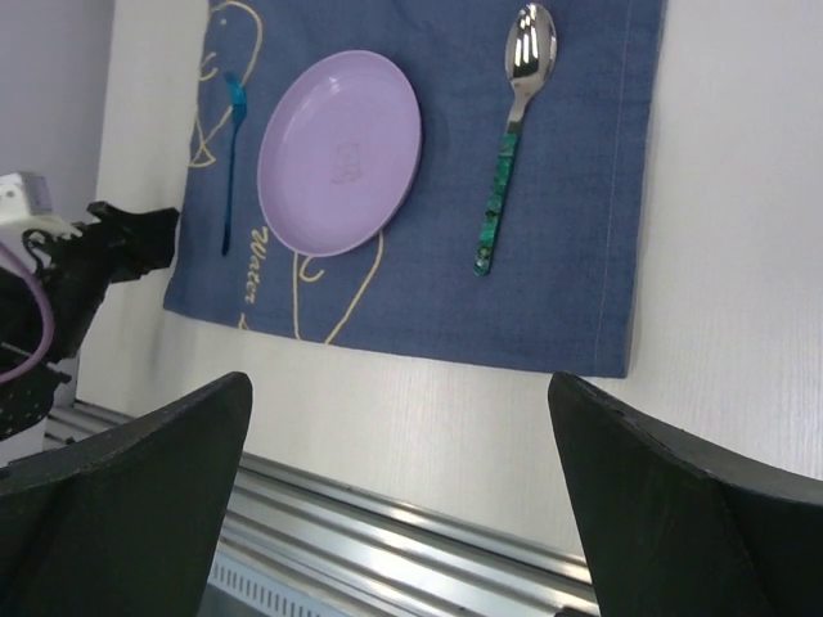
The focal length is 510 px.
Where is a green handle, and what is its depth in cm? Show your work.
Location: (495, 202)
Opposite edges: (479, 275), (512, 131)
Size in the image = √((512 - 479)² + (275 - 131)²) = 148 px
True size ≈ 11.8 cm
Distance from the camera = focal length · true size / size in the image = 510 · 11.8 / 148 = 40.7 cm
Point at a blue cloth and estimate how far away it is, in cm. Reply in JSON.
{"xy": [549, 309], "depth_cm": 38.3}
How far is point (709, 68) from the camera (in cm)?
33.8
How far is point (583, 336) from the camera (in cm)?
36.9
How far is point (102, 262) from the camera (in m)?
0.53
